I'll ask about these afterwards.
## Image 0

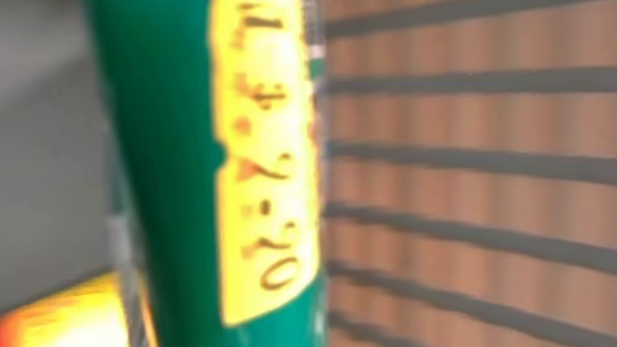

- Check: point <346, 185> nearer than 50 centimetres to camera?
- Yes
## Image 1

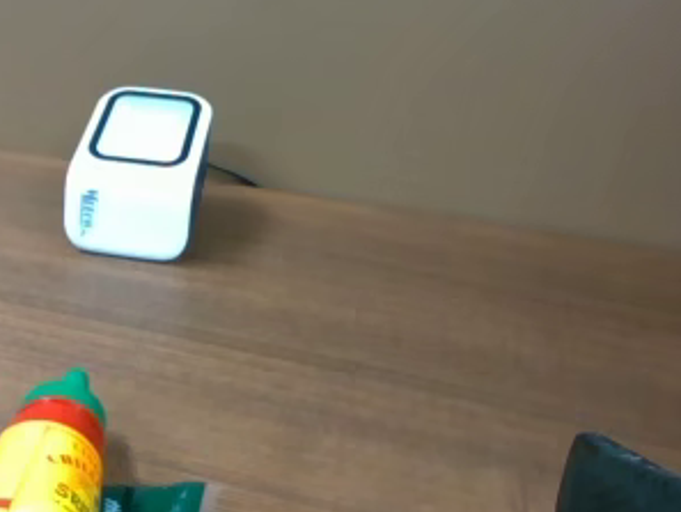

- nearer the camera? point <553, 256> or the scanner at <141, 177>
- The scanner at <141, 177>
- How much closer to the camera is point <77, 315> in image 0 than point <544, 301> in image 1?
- 29.8 centimetres
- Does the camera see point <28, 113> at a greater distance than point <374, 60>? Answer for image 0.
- No
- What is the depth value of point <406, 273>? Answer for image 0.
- 26.8 centimetres
